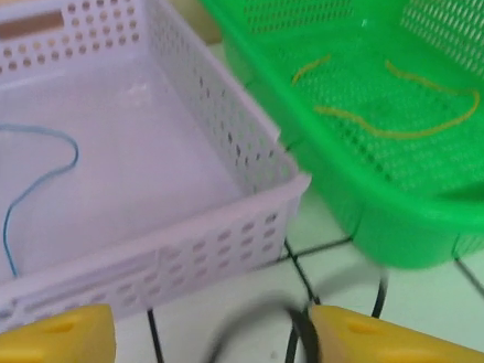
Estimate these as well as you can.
Within the frame, could more equal-width items be lined up side by side to the right of the lilac basket at [129, 269] than to its left?
1: yes
2: no
1
If we cropped this photo down to only its left half, would the part of the lilac basket at [129, 269] still be in it?
1: no
2: yes
2
